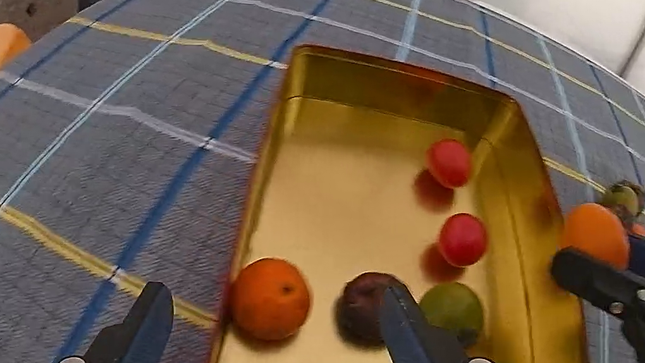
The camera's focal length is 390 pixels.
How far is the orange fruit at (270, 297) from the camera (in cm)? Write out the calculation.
Real size ≈ 3.7 cm
Endpoints: (270, 258), (270, 340)
Size in the image = 340 - 258 = 82 px
Depth = focal length · real size / size in the image = 390 · 3.7 / 82 = 17.6 cm
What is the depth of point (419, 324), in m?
0.089
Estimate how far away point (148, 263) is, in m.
0.200
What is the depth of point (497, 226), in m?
0.235
